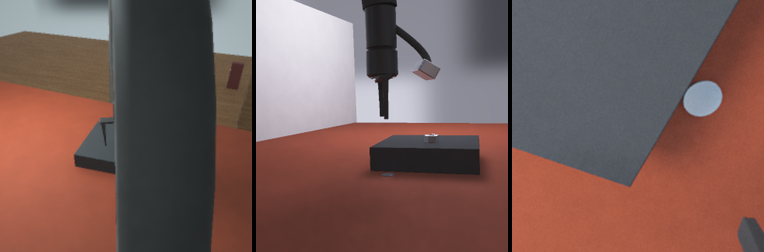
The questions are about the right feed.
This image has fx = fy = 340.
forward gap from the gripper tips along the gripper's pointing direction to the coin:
0.096 metres.
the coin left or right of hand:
Right.
